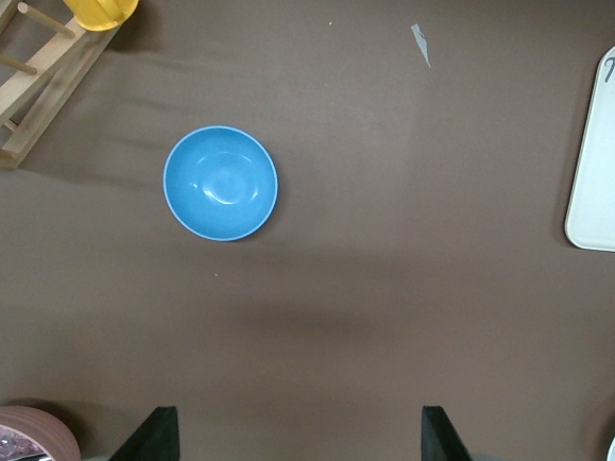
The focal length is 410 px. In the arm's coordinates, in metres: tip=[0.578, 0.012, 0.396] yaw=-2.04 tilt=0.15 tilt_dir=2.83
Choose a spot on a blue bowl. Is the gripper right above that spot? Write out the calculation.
Blue bowl: pixel (221, 185)
Going straight down, the gripper lands at: (312, 237)
Offset right in the image ≈ -0.114 m
Offset up in the image ≈ 0.072 m
Image right, in the arm's axes = (cos(yaw), sin(yaw)) = (cos(-2.04), sin(-2.04)) = (-0.452, -0.892)
Image up, in the arm's axes = (-sin(yaw), cos(yaw)) = (0.892, -0.452)
Move = offset right × image right + offset up × image up = -0.114 × (-0.452, -0.892) + 0.072 × (0.892, -0.452) = (0.116, 0.069) m
Goal = tip + move = (0.578, 0.012) + (0.116, 0.069) = (0.694, 0.081) m
Length of the move = √(0.116² + 0.069²) = 0.135 m
Lined up (within 0.02 m)? 0.135 ≥ 0.02, so no
